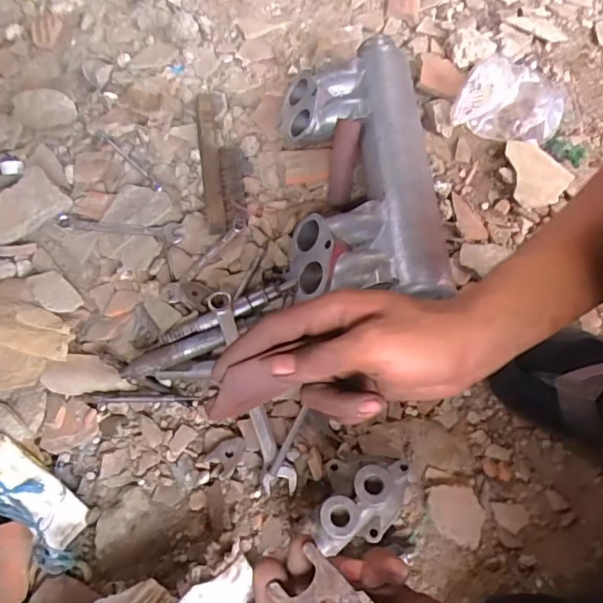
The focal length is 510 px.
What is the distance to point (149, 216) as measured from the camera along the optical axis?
601 millimetres

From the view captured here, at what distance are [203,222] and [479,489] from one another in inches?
16.07

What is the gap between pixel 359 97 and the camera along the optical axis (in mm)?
614

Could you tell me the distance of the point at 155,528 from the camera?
1.501ft

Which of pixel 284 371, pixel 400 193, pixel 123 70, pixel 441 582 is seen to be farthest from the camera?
pixel 123 70

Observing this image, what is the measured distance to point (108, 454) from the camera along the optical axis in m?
0.485

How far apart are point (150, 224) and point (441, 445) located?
0.403 metres

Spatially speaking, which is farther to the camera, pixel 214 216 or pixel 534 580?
pixel 214 216

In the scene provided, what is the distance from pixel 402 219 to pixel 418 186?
2.16 inches

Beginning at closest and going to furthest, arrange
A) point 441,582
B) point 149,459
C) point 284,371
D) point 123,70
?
point 284,371
point 441,582
point 149,459
point 123,70

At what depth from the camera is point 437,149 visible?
26.83 inches

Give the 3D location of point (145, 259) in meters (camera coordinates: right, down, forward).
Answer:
(-0.182, -0.048, 0.585)

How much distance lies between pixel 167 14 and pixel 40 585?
2.665 feet

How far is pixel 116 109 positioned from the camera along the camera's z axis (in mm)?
707

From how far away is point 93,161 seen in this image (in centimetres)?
66.3

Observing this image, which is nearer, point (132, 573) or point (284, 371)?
point (284, 371)

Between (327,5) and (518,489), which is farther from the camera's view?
(327,5)

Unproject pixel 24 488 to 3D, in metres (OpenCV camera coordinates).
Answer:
(-0.245, 0.165, 0.441)

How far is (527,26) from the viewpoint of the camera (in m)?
0.806

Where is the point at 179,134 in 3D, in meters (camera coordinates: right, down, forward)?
(-0.163, -0.223, 0.677)

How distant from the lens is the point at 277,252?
58.1cm

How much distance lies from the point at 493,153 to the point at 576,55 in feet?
0.858

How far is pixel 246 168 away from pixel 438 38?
378 millimetres
